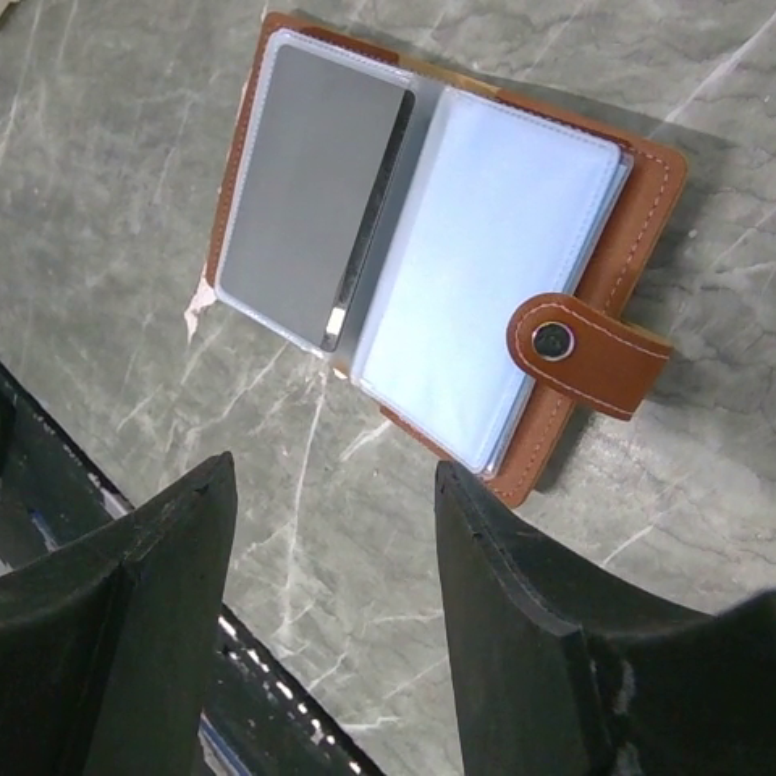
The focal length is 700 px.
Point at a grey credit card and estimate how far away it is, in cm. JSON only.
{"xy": [333, 112], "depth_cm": 21.4}
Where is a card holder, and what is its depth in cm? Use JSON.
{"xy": [586, 359], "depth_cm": 16.5}
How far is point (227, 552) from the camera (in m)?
0.139
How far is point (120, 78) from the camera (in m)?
0.316
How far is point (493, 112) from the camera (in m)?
0.188
